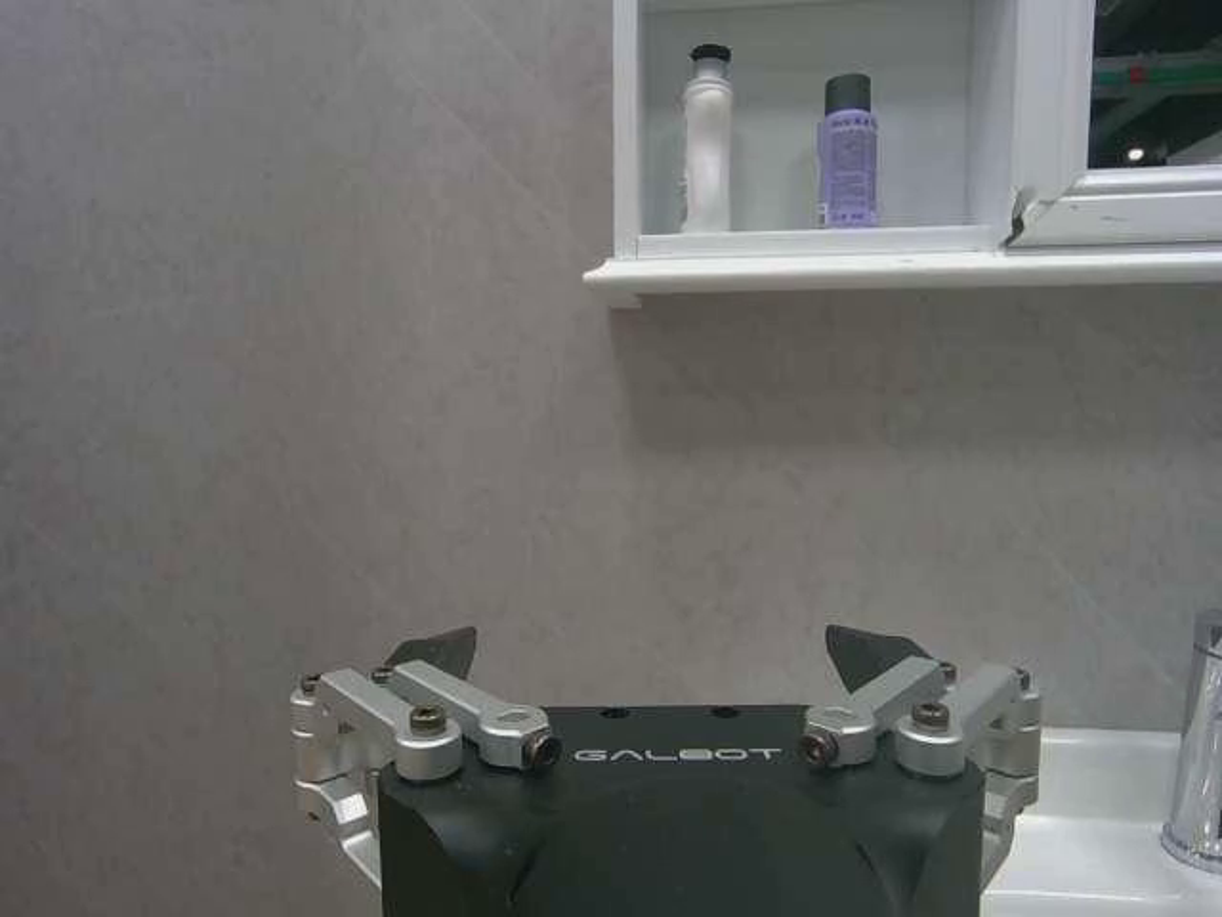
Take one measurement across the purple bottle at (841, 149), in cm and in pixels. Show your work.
Actual size ≈ 4.2 cm
Edge pixels: (818, 149), (875, 149)
Size in pixels = 875 − 818 = 57 px
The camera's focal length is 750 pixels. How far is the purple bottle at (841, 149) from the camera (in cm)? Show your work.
Depth = focal length × actual size ÷ size in pixels = 750 × 4.2 ÷ 57 = 55.3 cm
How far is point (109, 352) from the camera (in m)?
0.718
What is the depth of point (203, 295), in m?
0.701
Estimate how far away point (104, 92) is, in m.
0.696
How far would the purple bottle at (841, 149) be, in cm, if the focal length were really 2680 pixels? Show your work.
Depth = focal length × actual size ÷ size in pixels = 2680 × 4.2 ÷ 57 = 197.5 cm
